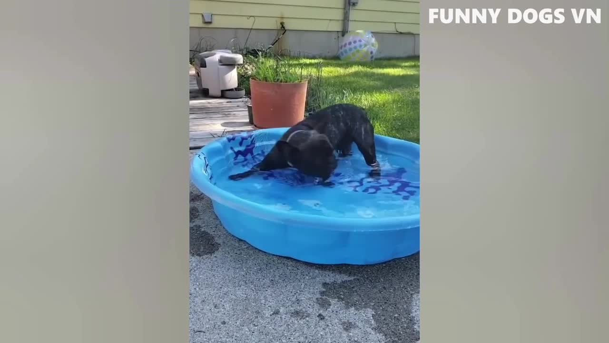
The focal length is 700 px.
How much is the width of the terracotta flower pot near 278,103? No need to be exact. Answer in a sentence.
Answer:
The terracotta flower pot near 278,103 is roughly 0.3 metres across.
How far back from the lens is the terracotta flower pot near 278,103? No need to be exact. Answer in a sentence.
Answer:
The terracotta flower pot near 278,103 is at a depth of 4.4 metres.
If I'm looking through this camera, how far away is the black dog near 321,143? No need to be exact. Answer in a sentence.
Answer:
The camera is separated from the black dog near 321,143 by 3.3 metres.
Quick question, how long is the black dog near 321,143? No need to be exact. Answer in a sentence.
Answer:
The estimated length of the black dog near 321,143 is 0.7 metres.
